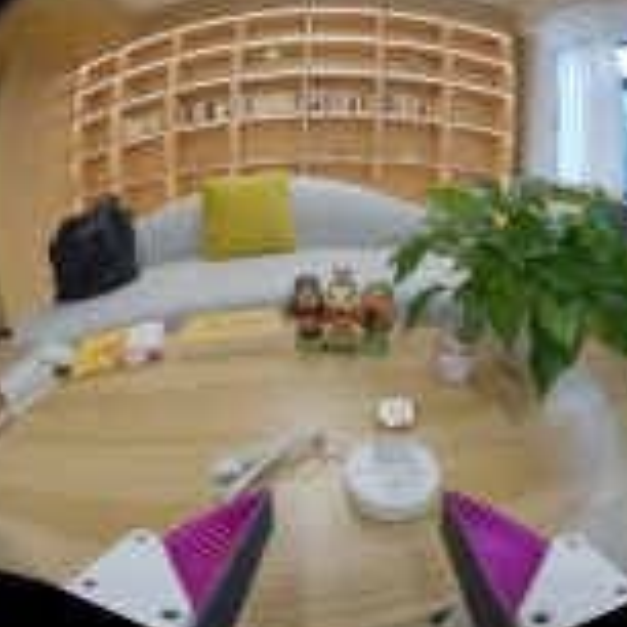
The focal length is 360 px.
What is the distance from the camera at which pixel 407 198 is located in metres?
2.873

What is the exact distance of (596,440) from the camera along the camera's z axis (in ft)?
1.229

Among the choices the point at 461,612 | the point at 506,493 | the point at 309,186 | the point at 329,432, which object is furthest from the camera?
the point at 309,186

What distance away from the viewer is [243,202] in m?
1.427

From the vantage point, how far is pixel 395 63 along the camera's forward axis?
2395 millimetres

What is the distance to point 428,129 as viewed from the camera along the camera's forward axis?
8.643 ft

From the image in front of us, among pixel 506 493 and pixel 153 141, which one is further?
pixel 153 141

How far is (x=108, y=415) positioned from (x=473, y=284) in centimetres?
62.4

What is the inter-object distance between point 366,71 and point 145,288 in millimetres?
2316

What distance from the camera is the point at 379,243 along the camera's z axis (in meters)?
1.545

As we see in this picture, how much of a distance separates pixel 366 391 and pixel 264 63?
2928 millimetres

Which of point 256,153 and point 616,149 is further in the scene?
point 256,153

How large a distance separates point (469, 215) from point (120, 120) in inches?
123.65

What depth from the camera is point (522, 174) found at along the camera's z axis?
2568mm

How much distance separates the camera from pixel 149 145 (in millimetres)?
2639

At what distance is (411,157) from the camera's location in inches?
106.05

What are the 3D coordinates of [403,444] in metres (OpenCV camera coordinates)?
(0.090, 0.132, 0.338)

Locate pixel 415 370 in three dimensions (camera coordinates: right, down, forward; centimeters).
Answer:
(16.9, 9.4, 57.4)

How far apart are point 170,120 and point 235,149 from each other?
0.646 meters

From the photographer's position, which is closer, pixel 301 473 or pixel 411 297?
pixel 301 473

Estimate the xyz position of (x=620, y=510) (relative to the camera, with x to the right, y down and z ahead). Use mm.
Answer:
(885, 550, 622)

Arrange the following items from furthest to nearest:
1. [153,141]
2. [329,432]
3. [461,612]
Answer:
[153,141] > [461,612] > [329,432]

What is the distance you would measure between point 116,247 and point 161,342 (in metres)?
0.708
